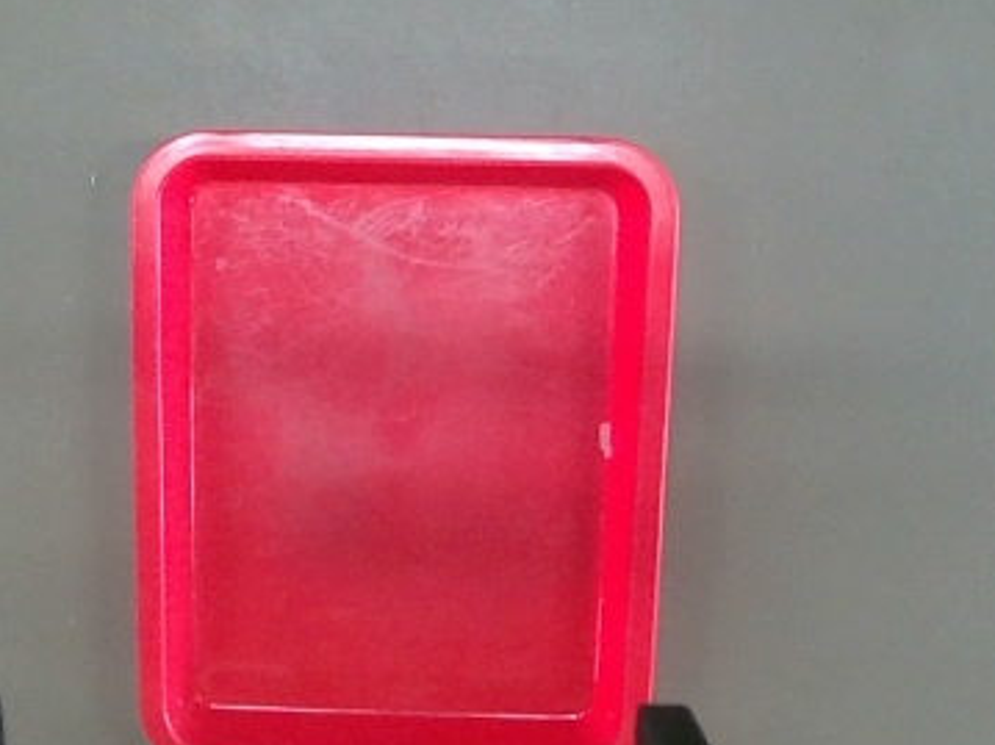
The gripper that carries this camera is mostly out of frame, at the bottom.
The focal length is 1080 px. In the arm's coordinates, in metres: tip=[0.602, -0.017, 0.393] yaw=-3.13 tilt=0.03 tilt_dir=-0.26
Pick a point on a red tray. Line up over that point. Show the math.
Red tray: pixel (403, 339)
Spot straight below the gripper: (397, 369)
Gap right in the picture ~ 0.003 m
Gap up in the picture ~ 0.016 m
Picture right, in the arm's axes = (cos(yaw), sin(yaw)) = (cos(-3.13), sin(-3.13)) = (-1.000, -0.012)
Picture up, in the arm's axes = (-sin(yaw), cos(yaw)) = (0.012, -1.000)
Move = gap right * picture right + gap up * picture up = 0.003 * (-1.000, -0.012) + 0.016 * (0.012, -1.000) = (-0.003, -0.016) m
New position = tip + move = (0.602, -0.017) + (-0.003, -0.016) = (0.599, -0.033) m
Distance to move = sqrt((-0.003)**2 + (-0.016)**2) = 0.016 m
Lined up before the move (within 0.02 m)? 0.016 < 0.02, so yes
